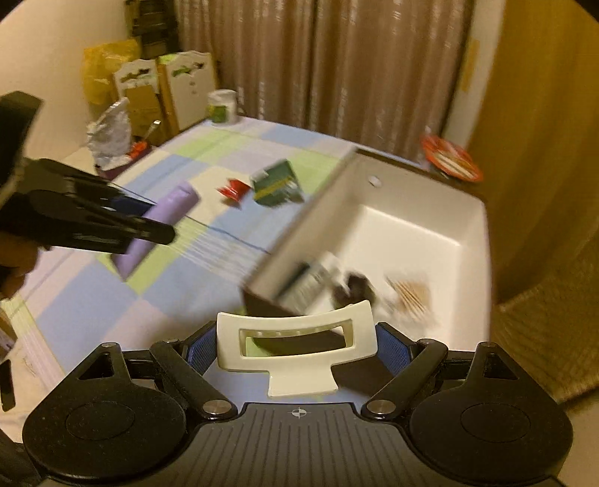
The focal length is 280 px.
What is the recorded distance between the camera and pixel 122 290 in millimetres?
375

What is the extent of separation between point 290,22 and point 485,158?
4.546ft

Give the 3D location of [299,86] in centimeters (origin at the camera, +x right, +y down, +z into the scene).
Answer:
(0.3, -105.3, 147.3)

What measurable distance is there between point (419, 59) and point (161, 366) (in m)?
1.623

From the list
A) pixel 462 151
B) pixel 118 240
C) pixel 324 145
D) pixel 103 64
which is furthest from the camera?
pixel 103 64

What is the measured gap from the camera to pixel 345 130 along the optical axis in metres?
1.605

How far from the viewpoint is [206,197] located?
53.7cm

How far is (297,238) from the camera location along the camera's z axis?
1.090 ft

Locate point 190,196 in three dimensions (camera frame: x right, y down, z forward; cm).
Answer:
(-10.6, -6.2, 25.5)

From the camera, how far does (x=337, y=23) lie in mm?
1145

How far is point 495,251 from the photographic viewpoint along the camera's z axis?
2.497ft

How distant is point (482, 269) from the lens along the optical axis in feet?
1.058

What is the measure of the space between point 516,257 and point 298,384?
947 millimetres

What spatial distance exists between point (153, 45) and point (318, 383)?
2316 millimetres

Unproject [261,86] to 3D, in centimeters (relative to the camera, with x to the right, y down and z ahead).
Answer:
(-24.1, -113.2, 156.7)

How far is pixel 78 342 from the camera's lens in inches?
11.96

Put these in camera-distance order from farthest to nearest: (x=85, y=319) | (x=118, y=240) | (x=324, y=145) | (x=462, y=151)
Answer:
1. (x=324, y=145)
2. (x=462, y=151)
3. (x=85, y=319)
4. (x=118, y=240)

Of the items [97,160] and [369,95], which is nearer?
[97,160]

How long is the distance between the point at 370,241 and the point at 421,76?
1269 mm

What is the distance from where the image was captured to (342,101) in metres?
1.465

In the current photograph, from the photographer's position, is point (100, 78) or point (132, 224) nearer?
point (132, 224)

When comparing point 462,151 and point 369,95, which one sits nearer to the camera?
point 462,151

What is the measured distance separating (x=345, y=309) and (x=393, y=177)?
1.296 feet
